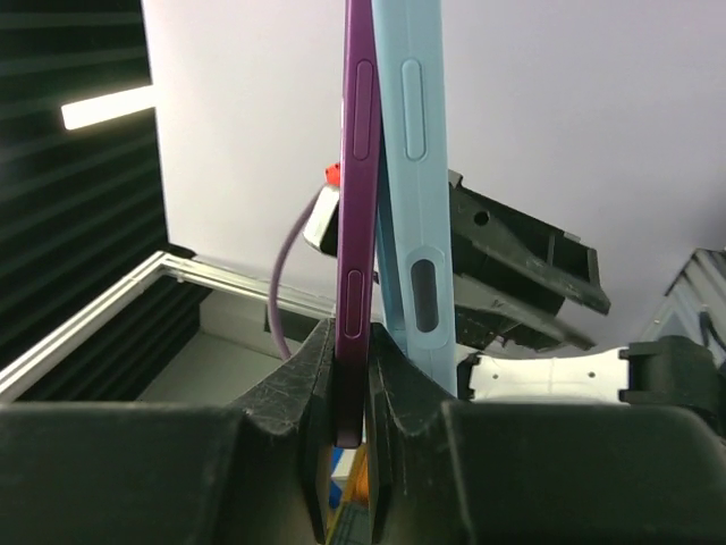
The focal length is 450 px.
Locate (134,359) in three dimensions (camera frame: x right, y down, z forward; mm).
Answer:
(-1772, 692, 3475)

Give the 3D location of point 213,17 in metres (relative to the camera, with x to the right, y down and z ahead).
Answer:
(-0.220, -0.379, 0.663)

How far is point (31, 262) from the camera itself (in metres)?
2.548

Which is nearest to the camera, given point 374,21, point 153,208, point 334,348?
point 374,21

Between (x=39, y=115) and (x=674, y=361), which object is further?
(x=39, y=115)

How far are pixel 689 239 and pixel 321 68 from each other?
0.605m

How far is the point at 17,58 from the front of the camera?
2.172m

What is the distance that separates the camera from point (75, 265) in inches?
111.98

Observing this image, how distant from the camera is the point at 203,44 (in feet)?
2.259

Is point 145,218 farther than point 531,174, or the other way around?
point 145,218

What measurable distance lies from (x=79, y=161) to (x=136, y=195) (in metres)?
0.541

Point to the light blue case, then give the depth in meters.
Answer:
(414,170), 0.096 meters

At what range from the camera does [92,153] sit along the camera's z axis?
2731 mm

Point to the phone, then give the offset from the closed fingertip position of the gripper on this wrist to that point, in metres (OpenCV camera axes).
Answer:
[360,170], offset (0.003, -0.041, -0.049)

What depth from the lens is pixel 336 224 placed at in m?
0.273

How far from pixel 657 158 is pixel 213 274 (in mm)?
784

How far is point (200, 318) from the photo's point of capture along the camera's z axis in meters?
3.653

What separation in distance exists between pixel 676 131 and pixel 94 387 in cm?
364.4

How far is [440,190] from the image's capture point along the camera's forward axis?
9.7 cm
